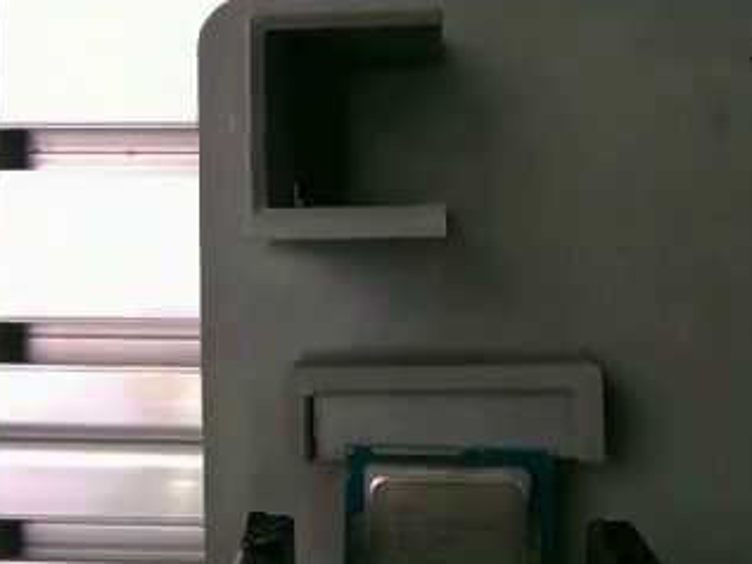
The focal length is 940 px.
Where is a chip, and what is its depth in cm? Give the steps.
Pixel: (444, 527)
Edges: (348, 547), (543, 551)
Apparent span = √((543 - 348)² + (551 - 547)²) = 195 px
Physical span ≈ 3.5 cm
Depth = focal length · physical span / apparent span = 940 · 3.5 / 195 = 16.9 cm
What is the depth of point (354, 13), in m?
0.15
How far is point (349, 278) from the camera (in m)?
0.18
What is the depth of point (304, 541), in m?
0.18
